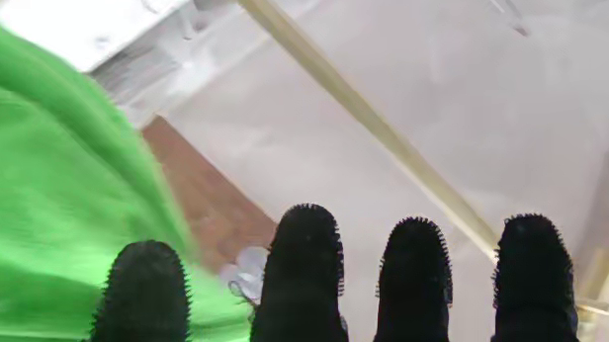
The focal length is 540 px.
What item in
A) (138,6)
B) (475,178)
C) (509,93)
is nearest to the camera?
(138,6)

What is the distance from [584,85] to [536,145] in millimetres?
172

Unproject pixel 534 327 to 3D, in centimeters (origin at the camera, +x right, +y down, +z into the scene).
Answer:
(4.2, 2.9, 9.4)

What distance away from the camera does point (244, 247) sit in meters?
0.516

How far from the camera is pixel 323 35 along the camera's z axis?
63.2cm

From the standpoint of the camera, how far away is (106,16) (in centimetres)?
43.0

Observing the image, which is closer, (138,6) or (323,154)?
(138,6)

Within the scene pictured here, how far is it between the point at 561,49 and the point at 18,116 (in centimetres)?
76.4

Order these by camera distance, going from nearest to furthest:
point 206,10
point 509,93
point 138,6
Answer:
point 138,6, point 206,10, point 509,93

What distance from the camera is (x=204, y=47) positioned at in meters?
0.568

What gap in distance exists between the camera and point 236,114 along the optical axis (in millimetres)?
566

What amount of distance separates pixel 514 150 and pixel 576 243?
0.145m

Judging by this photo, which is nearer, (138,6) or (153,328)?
(153,328)

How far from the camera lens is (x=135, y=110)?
0.527 metres

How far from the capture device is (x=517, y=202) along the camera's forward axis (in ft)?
2.104

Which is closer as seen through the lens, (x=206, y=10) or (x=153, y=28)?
(x=153, y=28)

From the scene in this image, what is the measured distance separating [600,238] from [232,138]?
0.489 meters

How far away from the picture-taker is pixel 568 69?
30.06 inches

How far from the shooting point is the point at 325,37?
2.072ft

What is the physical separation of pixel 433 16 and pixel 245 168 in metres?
0.344

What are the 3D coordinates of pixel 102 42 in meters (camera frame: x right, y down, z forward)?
(-0.154, -0.101, 0.462)

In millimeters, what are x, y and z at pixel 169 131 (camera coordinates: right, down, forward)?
(-122, -37, 539)

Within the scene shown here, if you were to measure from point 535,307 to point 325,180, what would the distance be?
47.6cm
